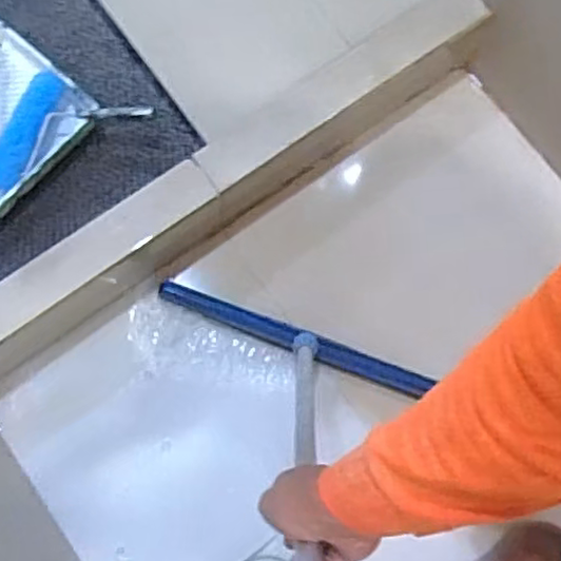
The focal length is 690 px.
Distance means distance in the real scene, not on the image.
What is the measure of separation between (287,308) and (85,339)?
0.387 m

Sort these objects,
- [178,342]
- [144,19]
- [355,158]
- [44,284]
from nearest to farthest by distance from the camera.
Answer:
[44,284], [178,342], [355,158], [144,19]

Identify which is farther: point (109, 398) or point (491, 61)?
point (491, 61)

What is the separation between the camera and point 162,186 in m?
1.159

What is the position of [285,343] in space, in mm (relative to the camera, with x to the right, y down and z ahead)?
(8, 116, 1289)

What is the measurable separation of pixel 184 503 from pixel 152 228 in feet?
1.636

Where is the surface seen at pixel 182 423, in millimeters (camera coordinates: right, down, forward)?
(-179, 262, 1263)

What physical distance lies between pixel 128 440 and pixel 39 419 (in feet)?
0.525

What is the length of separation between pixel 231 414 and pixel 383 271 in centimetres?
41.9

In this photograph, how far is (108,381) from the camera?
1.245 meters

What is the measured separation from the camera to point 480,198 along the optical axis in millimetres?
1422

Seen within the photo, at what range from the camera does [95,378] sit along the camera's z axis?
1246mm

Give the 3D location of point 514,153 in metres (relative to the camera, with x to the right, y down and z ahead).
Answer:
(0.470, -0.256, 1.425)

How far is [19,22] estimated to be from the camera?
1375mm

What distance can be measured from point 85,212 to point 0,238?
0.167 m

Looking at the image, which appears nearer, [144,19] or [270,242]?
[270,242]

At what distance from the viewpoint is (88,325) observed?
128.1 cm

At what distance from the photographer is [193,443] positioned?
1266 mm

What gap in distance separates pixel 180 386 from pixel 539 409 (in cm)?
96.8

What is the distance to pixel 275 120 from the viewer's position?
1221 mm

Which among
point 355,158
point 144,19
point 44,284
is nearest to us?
point 44,284

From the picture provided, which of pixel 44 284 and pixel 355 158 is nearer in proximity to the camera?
pixel 44 284

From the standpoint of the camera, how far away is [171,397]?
1.259 m
